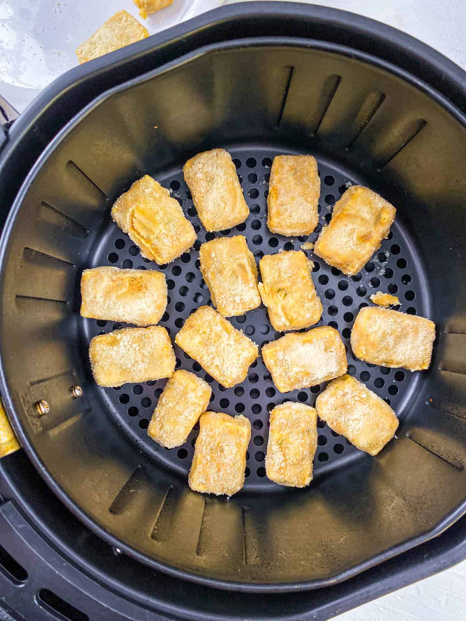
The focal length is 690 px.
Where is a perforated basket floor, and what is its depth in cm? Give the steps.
Position in the image: (256, 321)
Edges: (117, 421), (400, 220)
Size in the image = √((400 - 117)² + (421 - 220)²) = 347 px
True size ≈ 18.8 cm
Depth = focal length · true size / size in the image = 690 · 18.8 / 347 = 37.4 cm
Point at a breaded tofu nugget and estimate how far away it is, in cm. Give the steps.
Position in the image: (355, 229)
Edges: (332, 265), (377, 194)
Size in the image = √((377 - 332)² + (265 - 194)²) = 84 px
True size ≈ 4.4 cm
Depth = focal length · true size / size in the image = 690 · 4.4 / 84 = 36.1 cm
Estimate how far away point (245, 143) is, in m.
0.372
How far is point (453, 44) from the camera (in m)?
0.400
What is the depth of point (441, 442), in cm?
34.0
